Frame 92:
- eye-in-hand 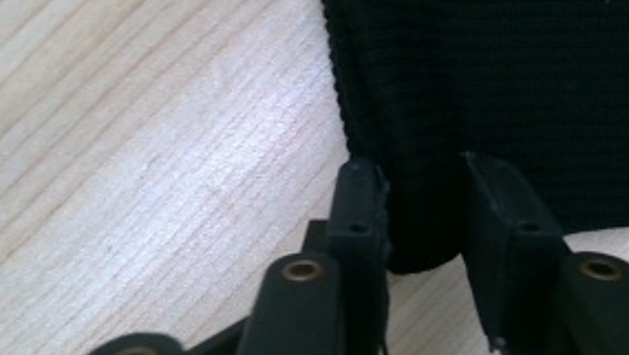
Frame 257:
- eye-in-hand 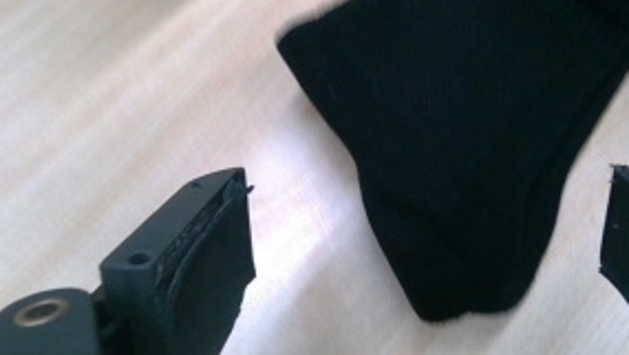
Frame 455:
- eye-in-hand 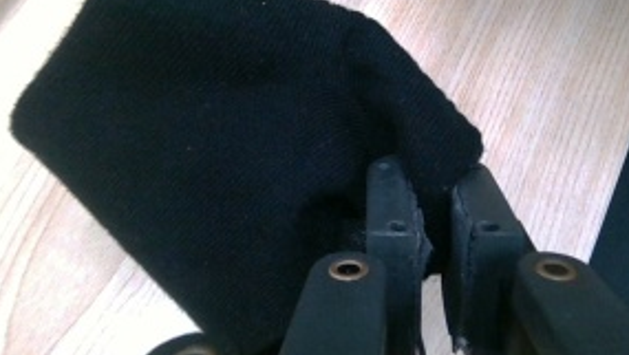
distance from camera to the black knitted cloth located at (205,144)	8.6 centimetres
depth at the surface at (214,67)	8.4 centimetres
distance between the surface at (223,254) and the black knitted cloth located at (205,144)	2.0 centimetres
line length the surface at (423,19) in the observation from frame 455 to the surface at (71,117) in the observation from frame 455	10.8 centimetres
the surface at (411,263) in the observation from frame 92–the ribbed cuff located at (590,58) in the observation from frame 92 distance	5.5 centimetres
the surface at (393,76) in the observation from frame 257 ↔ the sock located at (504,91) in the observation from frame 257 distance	3.8 centimetres
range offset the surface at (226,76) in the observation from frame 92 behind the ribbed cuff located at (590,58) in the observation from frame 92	2.8 centimetres
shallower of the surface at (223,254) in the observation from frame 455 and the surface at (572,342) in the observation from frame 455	the surface at (572,342) in the observation from frame 455
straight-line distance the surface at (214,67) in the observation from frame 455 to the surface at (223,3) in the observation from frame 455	1.1 centimetres
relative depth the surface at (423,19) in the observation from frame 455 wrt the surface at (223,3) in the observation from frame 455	7.1 centimetres
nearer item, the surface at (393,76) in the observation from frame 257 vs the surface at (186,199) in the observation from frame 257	the surface at (186,199) in the observation from frame 257
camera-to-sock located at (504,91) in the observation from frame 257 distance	15.5 centimetres
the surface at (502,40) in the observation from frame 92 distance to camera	9.2 centimetres
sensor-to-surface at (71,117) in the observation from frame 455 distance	8.6 centimetres
